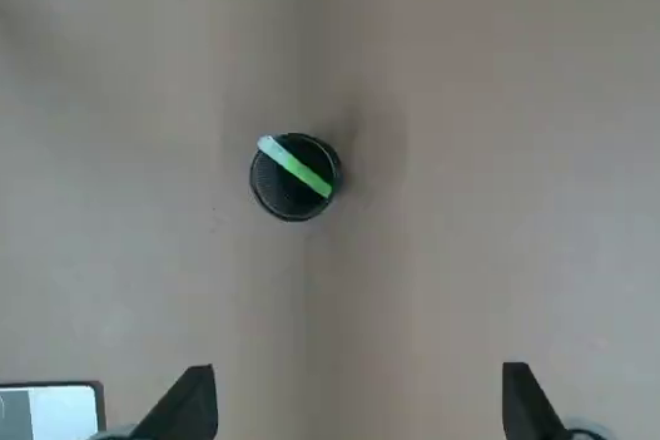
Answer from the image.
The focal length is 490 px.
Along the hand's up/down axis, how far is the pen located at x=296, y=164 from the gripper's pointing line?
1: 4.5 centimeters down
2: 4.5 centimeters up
2
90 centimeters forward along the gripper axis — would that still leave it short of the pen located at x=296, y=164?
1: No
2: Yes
1
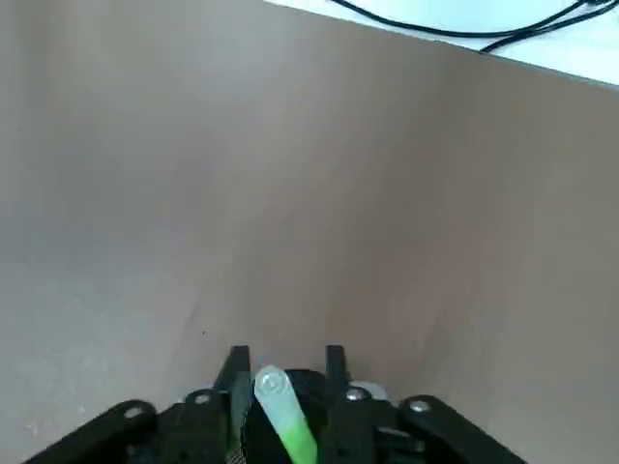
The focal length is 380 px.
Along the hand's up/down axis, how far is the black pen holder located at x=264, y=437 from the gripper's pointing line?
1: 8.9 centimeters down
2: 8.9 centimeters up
1
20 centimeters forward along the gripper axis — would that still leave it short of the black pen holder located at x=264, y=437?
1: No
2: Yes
1
